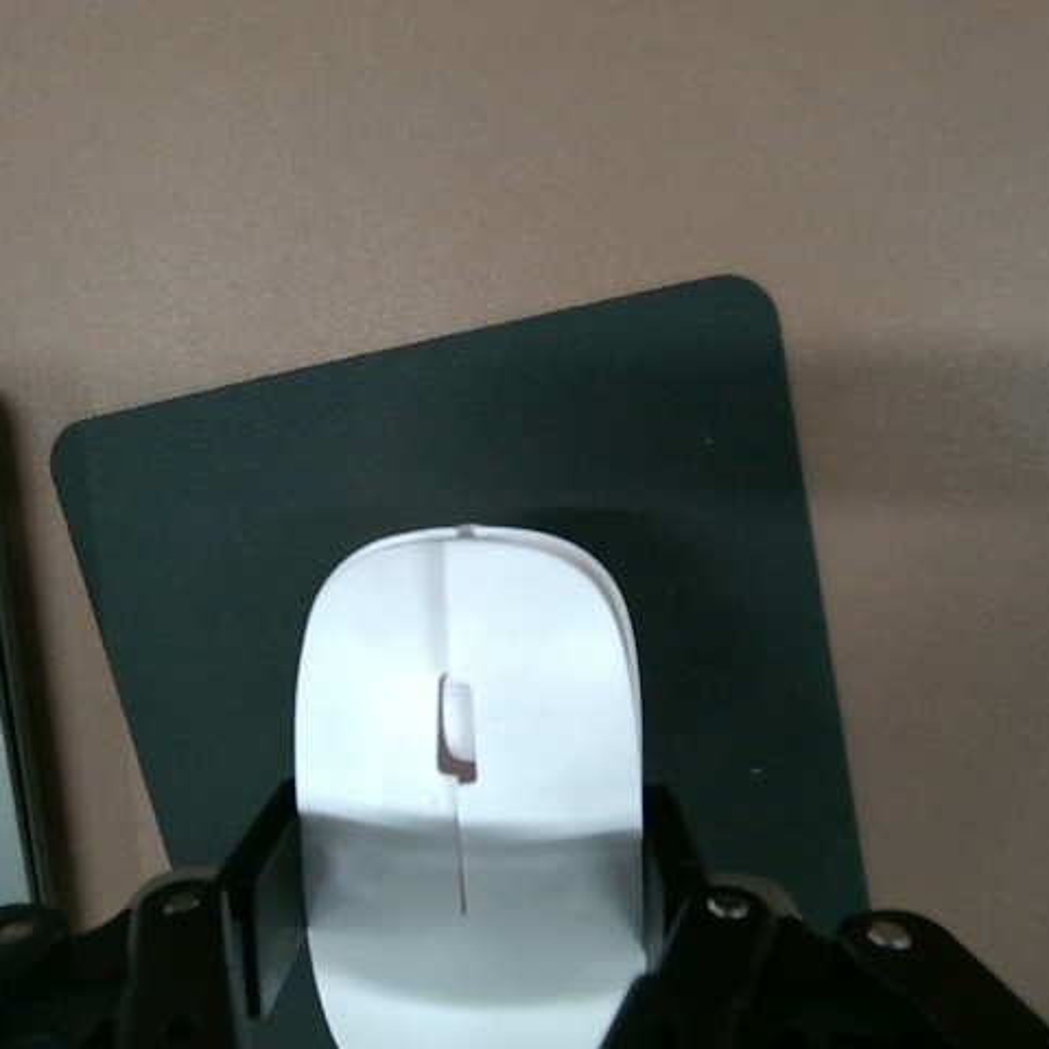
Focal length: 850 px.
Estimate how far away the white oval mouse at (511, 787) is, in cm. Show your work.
Real span ≈ 5.8 cm
Edges: (298, 790), (641, 786)
Span in pixels = √((641 - 298)² + (790 - 786)²) = 343 px
Distance from the camera = focal length · real span / span in pixels = 850 · 5.8 / 343 = 14.4 cm
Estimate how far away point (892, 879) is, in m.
0.191
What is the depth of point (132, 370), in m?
0.184
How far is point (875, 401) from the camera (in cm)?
17.3
